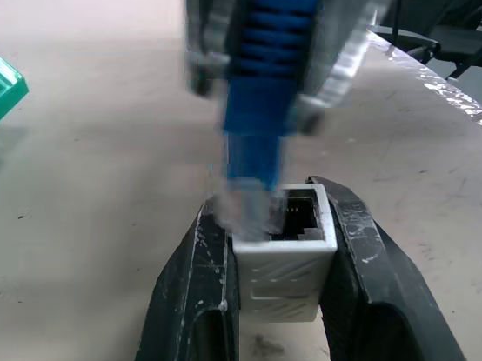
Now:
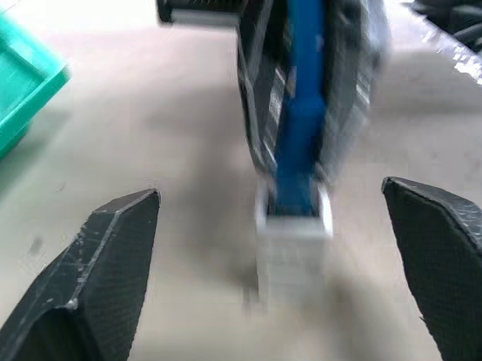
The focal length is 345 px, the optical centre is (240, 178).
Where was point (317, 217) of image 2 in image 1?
moved
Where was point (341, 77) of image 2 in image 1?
moved
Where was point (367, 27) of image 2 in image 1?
moved
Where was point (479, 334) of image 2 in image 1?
on the gripper
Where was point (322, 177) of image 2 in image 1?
moved
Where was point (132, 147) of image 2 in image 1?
[104, 167]
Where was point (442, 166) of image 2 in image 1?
[431, 182]
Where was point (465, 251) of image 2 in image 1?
on the gripper
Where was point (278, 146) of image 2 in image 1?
moved
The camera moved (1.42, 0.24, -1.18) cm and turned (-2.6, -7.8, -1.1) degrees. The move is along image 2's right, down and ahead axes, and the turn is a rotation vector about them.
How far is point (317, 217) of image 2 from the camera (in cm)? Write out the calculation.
Match in image 1: it moved, so can't triangulate
Estimated depth ≈ 9.3 cm
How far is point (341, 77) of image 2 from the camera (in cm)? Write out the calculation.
Match in image 1: it moved, so can't triangulate
Estimated depth ≈ 8.2 cm
